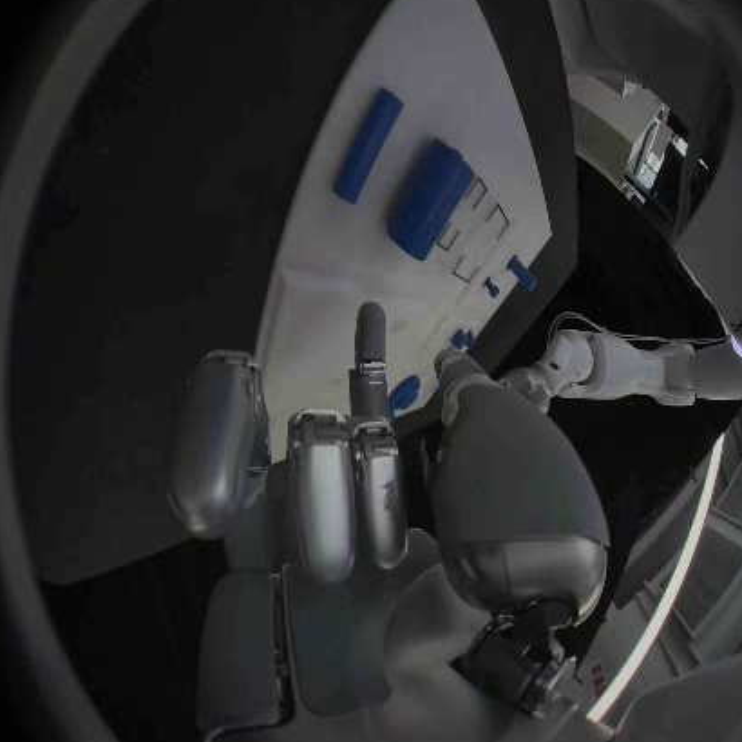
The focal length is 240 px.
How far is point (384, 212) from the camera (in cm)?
14.9
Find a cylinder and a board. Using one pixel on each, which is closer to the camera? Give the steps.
Cylinder: at (431, 199), depth ≈ 13.2 cm
Board: at (324, 266), depth ≈ 15.2 cm
Compare the depths: 13.2 < 15.2
Closer: cylinder
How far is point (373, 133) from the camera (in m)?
0.09
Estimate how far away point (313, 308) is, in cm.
15.3
